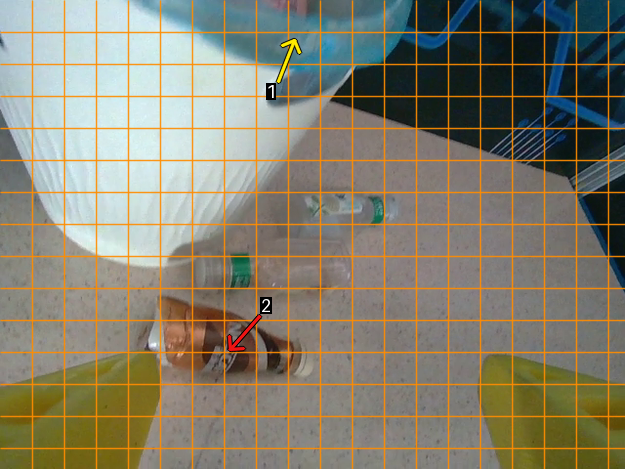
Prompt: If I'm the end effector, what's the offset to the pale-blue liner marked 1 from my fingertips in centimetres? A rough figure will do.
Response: left 1, up 7, forward 11

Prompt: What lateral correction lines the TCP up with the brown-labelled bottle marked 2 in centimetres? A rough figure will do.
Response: left 7

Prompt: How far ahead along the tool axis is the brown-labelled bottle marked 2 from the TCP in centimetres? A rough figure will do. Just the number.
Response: 17

